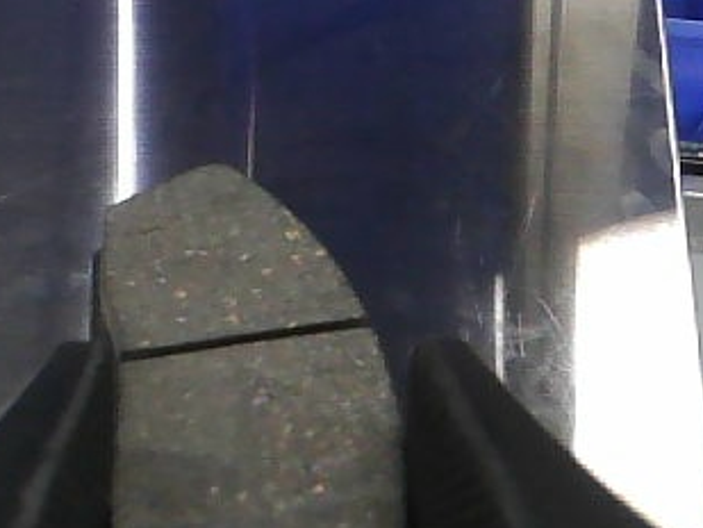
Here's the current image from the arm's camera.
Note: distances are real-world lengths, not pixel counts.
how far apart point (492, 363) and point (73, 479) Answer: 22.4cm.
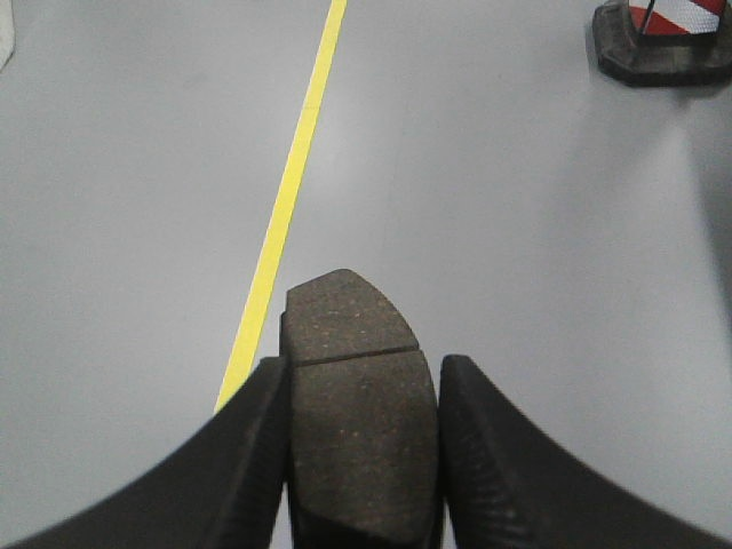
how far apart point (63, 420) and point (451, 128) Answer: 116.3cm.
